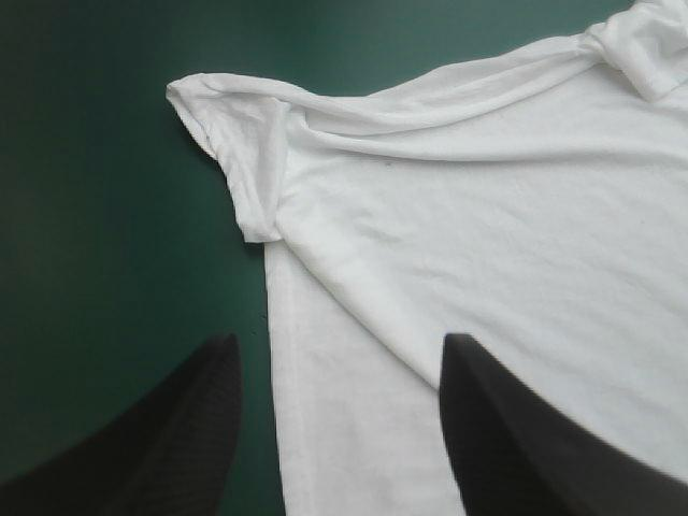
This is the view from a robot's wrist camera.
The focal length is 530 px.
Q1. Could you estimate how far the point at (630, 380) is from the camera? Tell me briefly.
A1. Around 14.9 inches.

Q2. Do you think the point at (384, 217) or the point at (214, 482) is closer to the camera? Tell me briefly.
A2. The point at (214, 482).

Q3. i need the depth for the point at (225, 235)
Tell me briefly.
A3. 16.3 inches from the camera.

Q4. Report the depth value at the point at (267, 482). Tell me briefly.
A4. About 13.8 inches.

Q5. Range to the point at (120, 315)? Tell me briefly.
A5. I'd estimate 15.3 inches.

